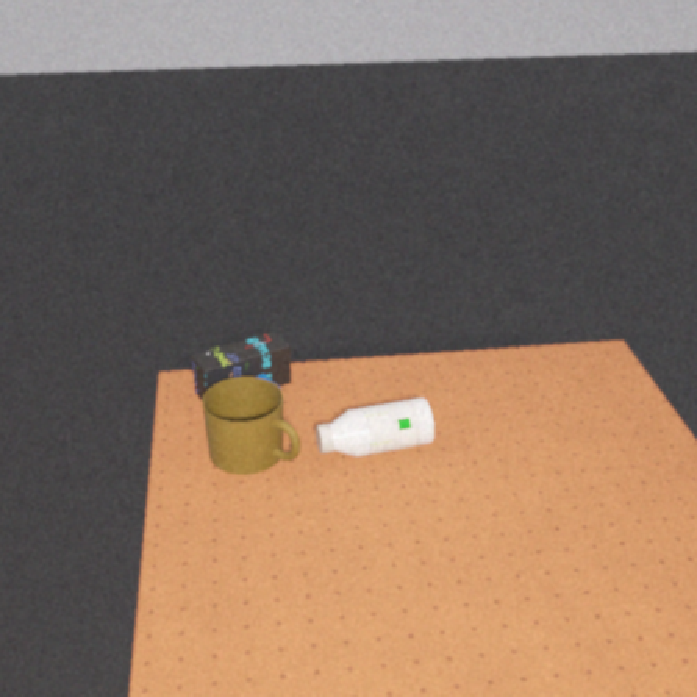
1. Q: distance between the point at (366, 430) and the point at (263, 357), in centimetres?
17.6
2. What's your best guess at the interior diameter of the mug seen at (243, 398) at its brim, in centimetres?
8.2
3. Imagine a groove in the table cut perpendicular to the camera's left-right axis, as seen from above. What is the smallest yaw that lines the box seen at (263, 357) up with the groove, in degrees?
60
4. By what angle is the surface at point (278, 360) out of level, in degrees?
90
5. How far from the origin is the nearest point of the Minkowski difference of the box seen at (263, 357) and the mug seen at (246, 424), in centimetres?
4.9
